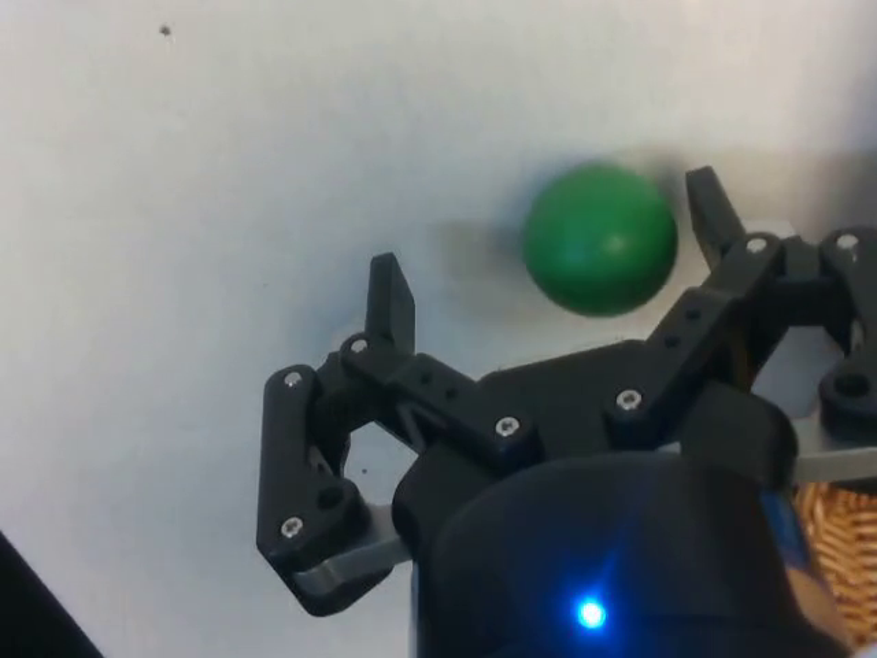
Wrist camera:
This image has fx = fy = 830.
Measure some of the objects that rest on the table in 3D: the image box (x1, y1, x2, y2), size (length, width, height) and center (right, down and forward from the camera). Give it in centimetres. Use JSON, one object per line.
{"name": "green ball", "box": [523, 164, 677, 315], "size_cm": [3.9, 3.0, 4.7], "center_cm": [4.4, -3.1, 23.4]}

